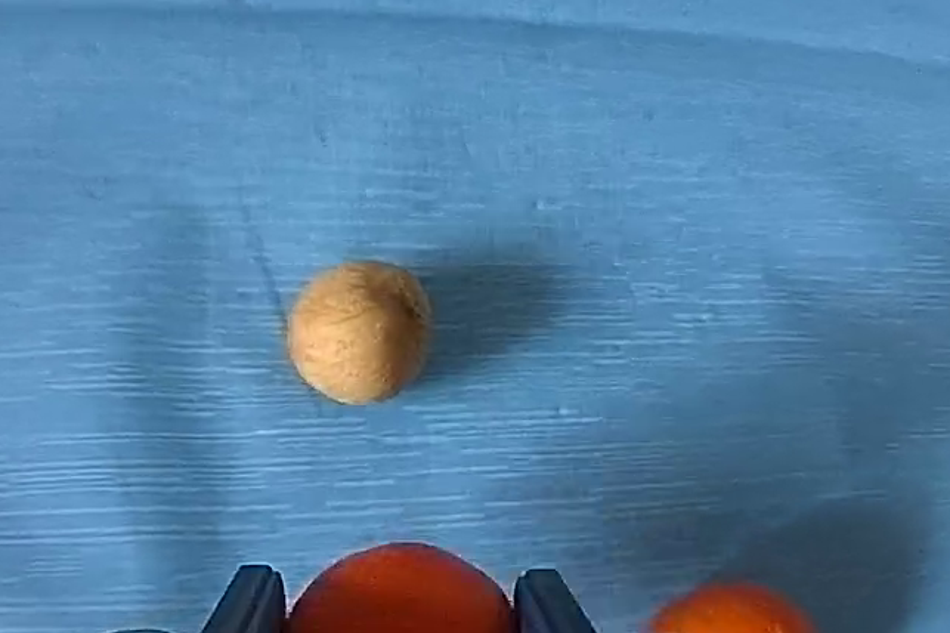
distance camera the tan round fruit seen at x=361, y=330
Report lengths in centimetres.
19.4 cm.
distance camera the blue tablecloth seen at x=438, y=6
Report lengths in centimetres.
23.8 cm.
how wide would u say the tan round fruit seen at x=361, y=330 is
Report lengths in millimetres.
26 mm.
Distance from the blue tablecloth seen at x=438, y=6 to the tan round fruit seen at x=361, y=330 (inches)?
3.4 in.
